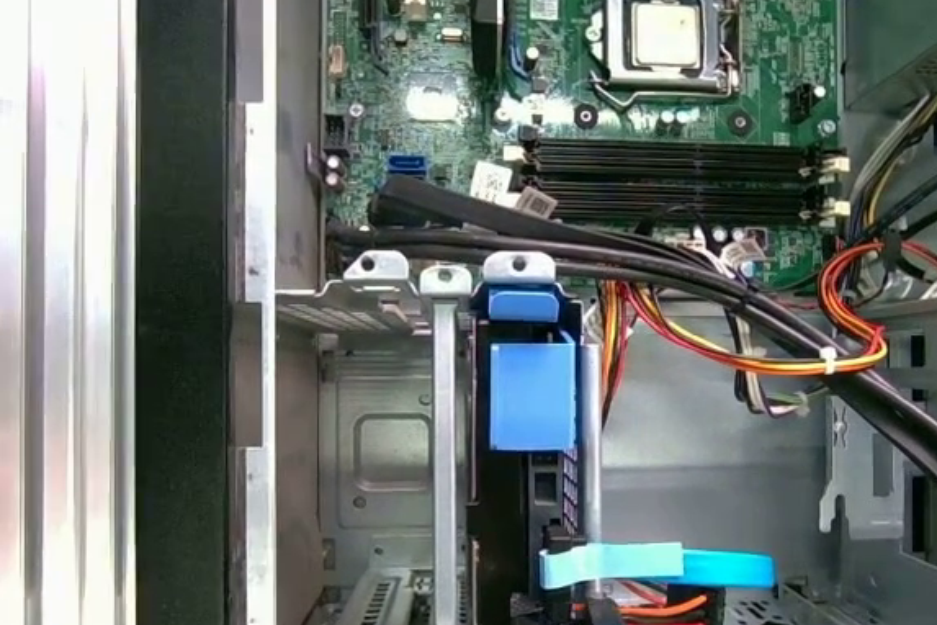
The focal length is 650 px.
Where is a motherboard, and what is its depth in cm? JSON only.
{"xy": [638, 95], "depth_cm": 30.6}
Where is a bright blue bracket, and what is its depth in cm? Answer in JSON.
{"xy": [674, 565], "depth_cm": 15.4}
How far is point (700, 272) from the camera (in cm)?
24.5
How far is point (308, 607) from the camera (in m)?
0.261
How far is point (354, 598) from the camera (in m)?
0.270
